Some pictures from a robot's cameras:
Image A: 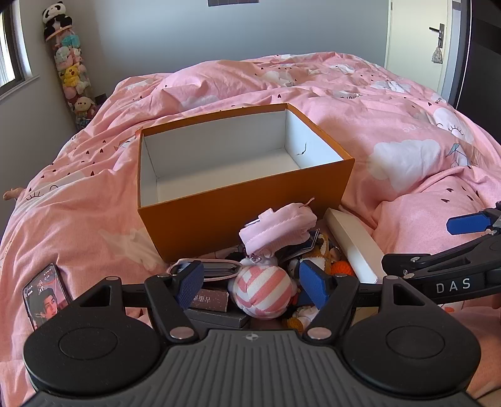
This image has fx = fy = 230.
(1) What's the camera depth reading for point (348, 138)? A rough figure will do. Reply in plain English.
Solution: About 422 mm.
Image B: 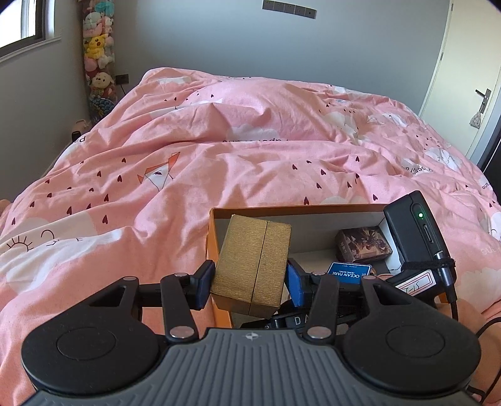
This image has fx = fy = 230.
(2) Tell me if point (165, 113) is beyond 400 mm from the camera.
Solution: Yep.
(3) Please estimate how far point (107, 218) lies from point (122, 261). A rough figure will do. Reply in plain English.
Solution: About 112 mm.
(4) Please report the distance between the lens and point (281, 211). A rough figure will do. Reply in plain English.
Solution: 279 mm from the camera.
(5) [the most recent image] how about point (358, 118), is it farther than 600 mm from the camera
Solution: Yep.
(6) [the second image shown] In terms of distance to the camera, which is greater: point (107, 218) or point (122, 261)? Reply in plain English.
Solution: It would be point (107, 218).
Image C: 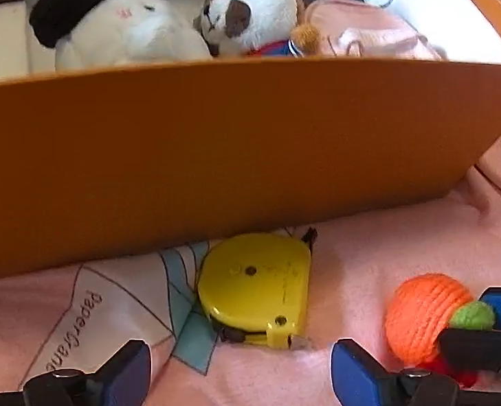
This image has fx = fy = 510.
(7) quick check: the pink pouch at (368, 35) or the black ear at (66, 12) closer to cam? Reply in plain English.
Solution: The black ear, it seems.
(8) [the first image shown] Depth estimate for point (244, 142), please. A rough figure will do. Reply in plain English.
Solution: Estimated at 474 mm.
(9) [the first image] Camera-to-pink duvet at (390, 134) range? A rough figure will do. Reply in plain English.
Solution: About 386 mm.
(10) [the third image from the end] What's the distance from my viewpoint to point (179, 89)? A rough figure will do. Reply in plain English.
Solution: Depth: 682 mm.
